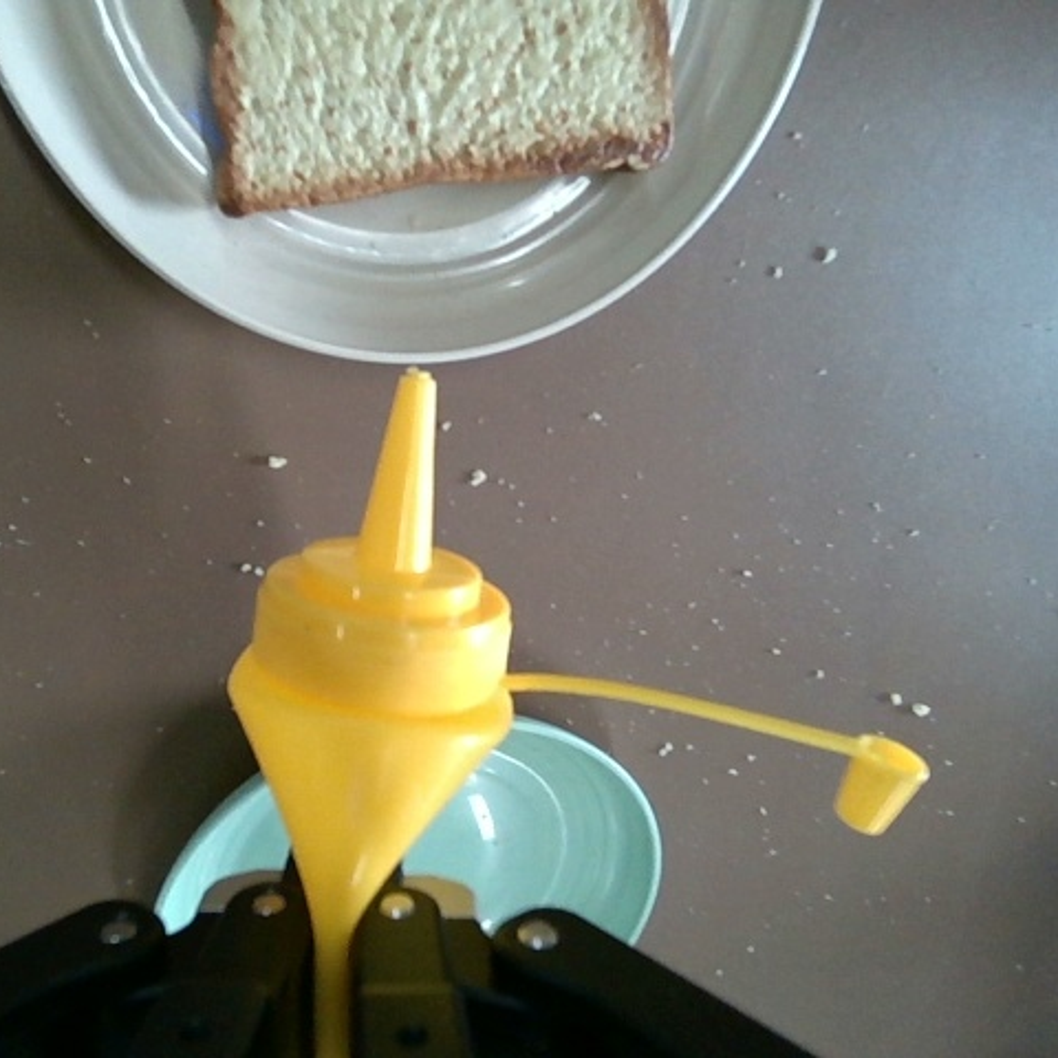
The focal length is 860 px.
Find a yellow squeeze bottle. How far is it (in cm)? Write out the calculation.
Pixel: (369, 693)
Edges: (245, 651), (476, 766)
Apparent size = sqrt((476 - 245)^2 + (766 - 651)^2) = 258 px
Physical size ≈ 3.8 cm
Depth = focal length * physical size / apparent size = 860 * 3.8 / 258 = 12.7 cm
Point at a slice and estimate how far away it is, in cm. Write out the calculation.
Pixel: (344, 98)
Edges: (217, 108), (671, 108)
Apparent size = 671 - 217 = 454 px
Physical size ≈ 11.2 cm
Depth = focal length * physical size / apparent size = 860 * 11.2 / 454 = 21.2 cm
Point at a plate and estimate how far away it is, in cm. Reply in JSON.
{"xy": [426, 274], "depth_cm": 23.2}
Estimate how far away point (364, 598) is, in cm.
12.0
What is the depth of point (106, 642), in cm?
26.9
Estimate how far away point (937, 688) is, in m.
0.371
